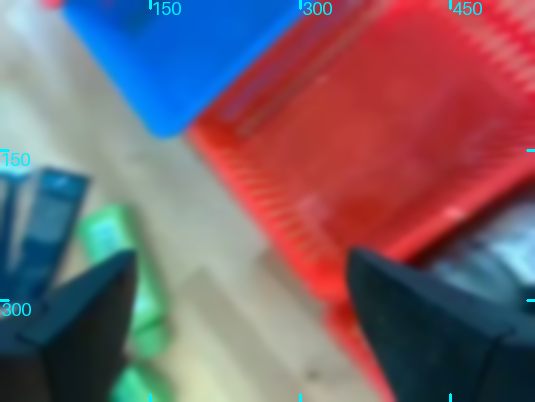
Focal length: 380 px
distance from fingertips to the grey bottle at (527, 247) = 14 cm
